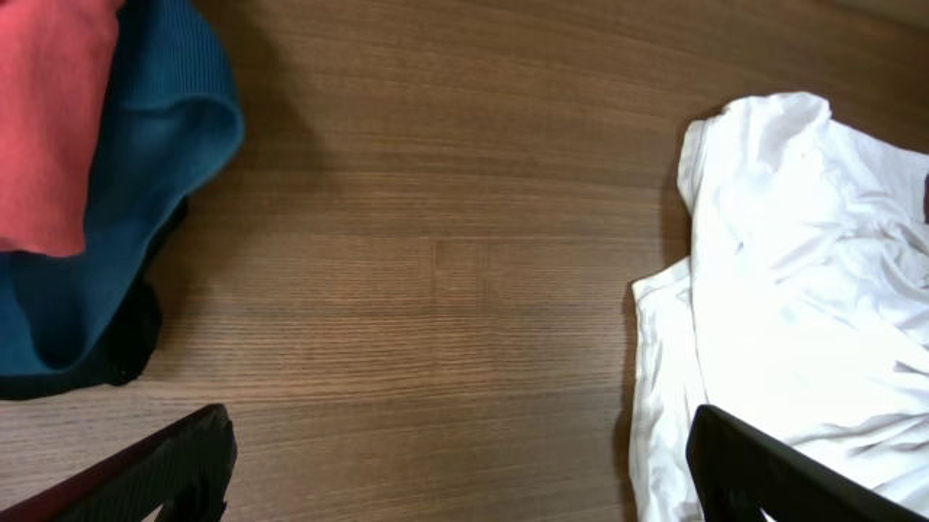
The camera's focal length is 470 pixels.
With the gripper at the image centre, which of its sides is less likely to bump the fabric at <55, 34>, right or left?

right

Which side edge of the image, right or left, would the cloth at <786, 316> reach first if pushed sideways along the shortest route out?

right

